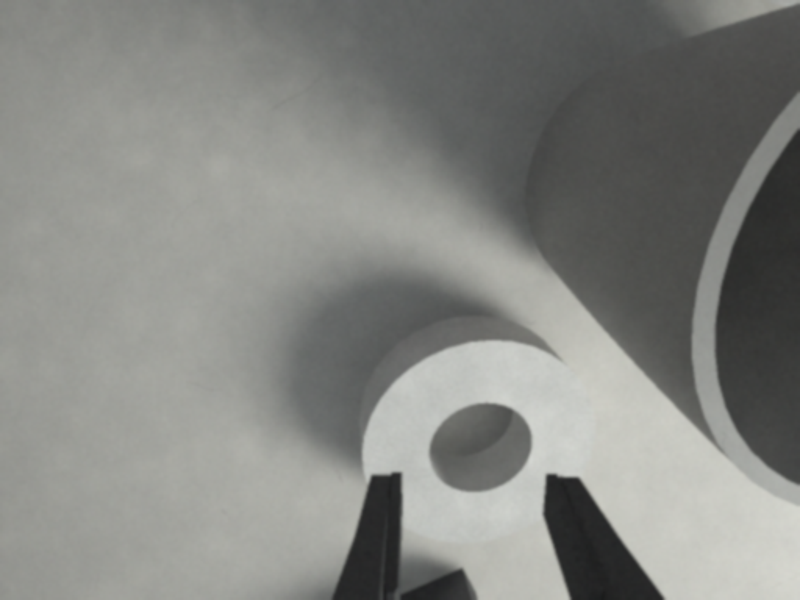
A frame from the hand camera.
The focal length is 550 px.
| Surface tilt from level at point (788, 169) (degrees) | 84 |
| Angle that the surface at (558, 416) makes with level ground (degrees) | 0 |
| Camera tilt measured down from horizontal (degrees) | 69 |
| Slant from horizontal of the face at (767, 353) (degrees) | 86 |
